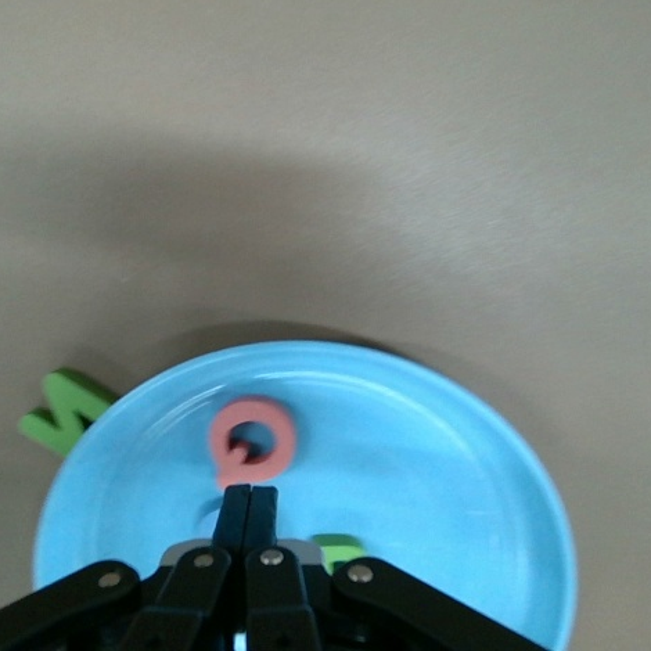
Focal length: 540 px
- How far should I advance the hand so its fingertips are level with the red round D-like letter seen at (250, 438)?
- Approx. 42 millimeters
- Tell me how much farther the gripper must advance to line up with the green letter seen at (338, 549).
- Approx. 40 millimeters
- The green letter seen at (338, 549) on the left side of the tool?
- No
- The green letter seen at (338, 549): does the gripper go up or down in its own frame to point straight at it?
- Down
